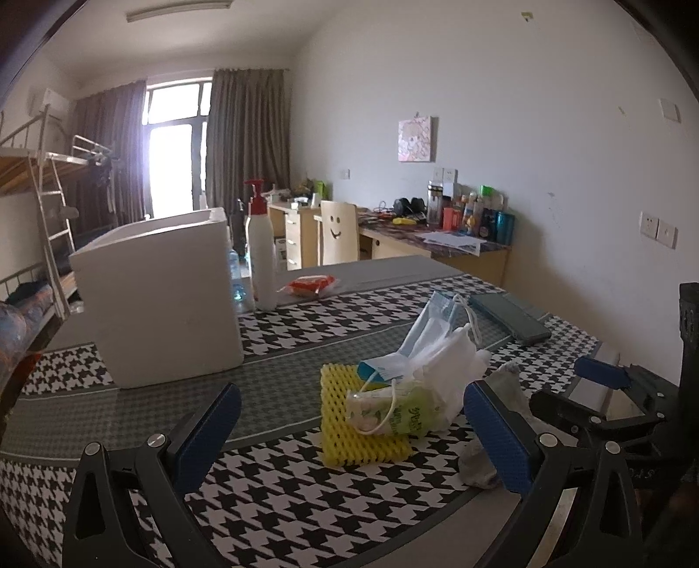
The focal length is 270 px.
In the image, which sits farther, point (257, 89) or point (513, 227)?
point (257, 89)

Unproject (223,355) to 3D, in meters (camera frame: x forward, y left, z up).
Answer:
(0.257, 0.134, -0.053)

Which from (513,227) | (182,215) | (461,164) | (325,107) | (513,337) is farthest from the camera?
(325,107)

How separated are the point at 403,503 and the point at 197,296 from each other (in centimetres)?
24.2

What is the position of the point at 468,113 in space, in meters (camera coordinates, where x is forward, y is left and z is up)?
(1.031, -0.607, 0.985)

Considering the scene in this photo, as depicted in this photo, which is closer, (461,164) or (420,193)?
(461,164)

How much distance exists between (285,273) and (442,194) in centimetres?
97.7

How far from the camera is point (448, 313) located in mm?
257

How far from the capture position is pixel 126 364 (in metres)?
0.202

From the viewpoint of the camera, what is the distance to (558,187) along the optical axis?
78.5 centimetres

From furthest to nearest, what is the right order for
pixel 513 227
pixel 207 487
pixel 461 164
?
pixel 461 164, pixel 513 227, pixel 207 487

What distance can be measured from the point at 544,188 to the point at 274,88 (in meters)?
3.653

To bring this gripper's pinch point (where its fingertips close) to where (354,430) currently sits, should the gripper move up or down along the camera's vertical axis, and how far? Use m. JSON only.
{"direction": "down", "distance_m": 0.062}

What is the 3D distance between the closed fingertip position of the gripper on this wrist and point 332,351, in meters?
0.182

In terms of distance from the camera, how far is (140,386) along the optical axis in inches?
8.57

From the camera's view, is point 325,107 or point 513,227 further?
point 325,107

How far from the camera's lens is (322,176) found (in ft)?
8.384

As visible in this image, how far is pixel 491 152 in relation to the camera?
1011mm

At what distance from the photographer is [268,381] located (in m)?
0.257

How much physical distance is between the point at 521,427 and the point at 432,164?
159.3cm

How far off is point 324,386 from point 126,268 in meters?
0.213

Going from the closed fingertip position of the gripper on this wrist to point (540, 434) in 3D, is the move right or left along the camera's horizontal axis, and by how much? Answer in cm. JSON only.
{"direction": "right", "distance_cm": 6.0}

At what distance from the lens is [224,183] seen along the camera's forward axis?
3009mm

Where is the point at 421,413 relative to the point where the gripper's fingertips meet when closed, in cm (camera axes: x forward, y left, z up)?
(5.4, -5.3, -4.6)

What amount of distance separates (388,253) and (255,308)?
71.5cm

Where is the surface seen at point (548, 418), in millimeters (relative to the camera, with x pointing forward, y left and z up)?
(109, -110, -63)

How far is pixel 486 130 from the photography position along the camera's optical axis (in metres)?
0.989
